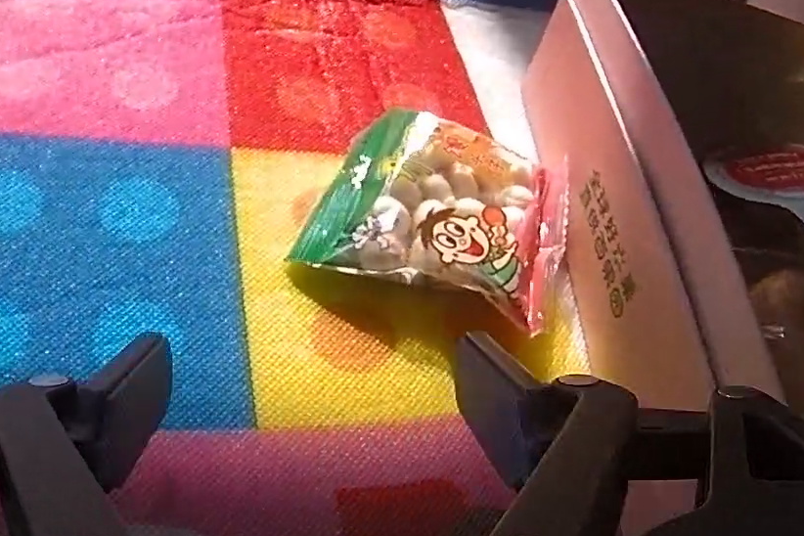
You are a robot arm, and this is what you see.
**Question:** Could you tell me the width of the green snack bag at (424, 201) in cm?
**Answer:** About 7.4 centimetres, judging by the image.

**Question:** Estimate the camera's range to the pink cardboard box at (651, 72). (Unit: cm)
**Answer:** Its depth is about 19.8 centimetres.

